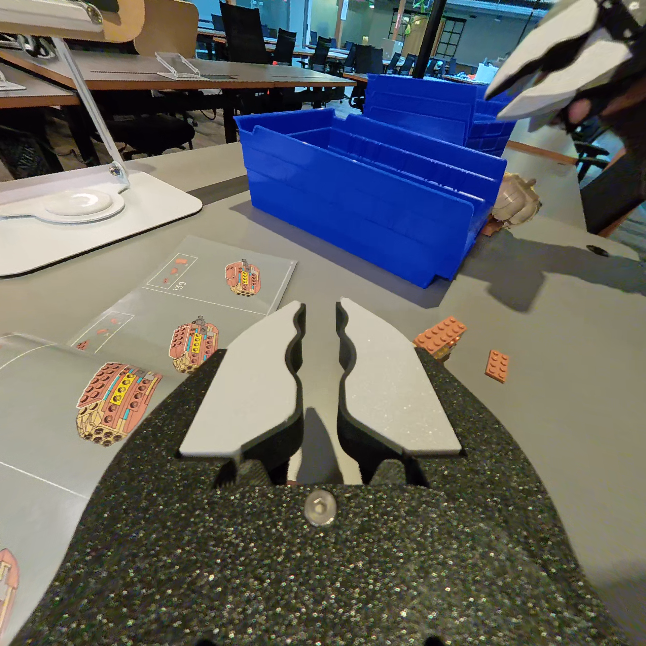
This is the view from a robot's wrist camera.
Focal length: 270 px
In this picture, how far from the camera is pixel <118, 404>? 133 millimeters
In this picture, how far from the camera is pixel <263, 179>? 340 millimeters
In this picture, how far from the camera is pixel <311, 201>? 318 millimeters
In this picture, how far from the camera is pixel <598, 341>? 288 millimeters
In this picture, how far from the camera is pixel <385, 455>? 66 millimeters
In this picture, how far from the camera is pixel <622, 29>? 222 millimeters
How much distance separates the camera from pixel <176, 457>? 62 millimeters
